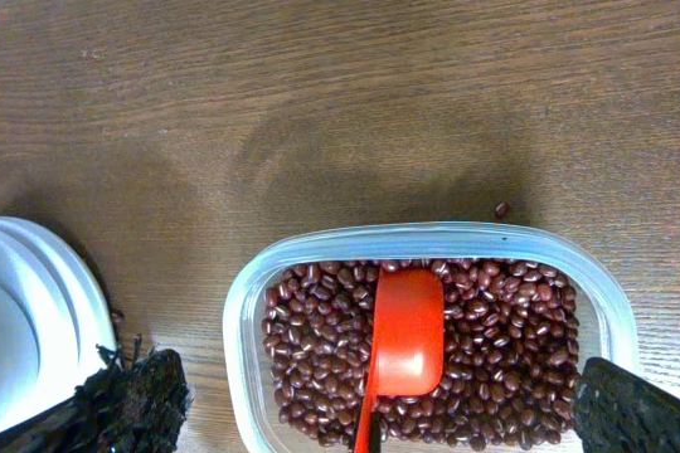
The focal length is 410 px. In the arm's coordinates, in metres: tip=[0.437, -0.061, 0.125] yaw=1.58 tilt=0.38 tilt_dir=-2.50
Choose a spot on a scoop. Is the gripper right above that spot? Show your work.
Scoop: at (409, 300)
Where the gripper would land: (427, 290)
Gap right in the image ≈ -0.007 m
Gap up in the image ≈ -0.003 m
Image right, in the arm's axes = (cos(yaw), sin(yaw)) = (cos(1.58), sin(1.58)) = (-0.009, 1.000)
Image up, in the arm's axes = (-sin(yaw), cos(yaw)) = (-1.000, -0.009)
Move = gap right * image right + gap up * image up = -0.007 * (-0.009, 1.000) + (-0.003) * (-1.000, -0.009) = (0.003, -0.007) m
New position = tip + move = (0.437, -0.061) + (0.003, -0.007) = (0.440, -0.068) m
Length of the move = sqrt(0.003^2 + (-0.007)^2) = 0.008 m
Lined up (within 0.02 m)? 0.008 < 0.02, so yes
